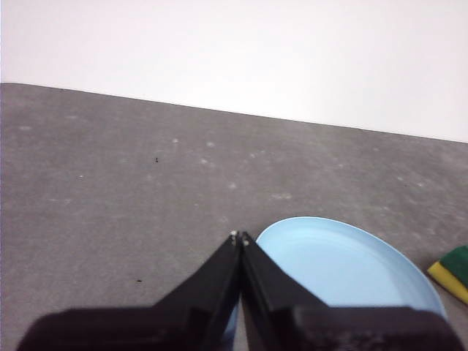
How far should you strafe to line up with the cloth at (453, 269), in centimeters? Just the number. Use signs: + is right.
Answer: 25.6
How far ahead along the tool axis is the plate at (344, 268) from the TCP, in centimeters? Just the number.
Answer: 21.6
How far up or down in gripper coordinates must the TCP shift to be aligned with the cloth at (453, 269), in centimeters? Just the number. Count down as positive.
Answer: 17.3
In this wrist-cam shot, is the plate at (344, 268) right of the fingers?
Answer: Yes
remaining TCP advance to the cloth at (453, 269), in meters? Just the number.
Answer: 0.219
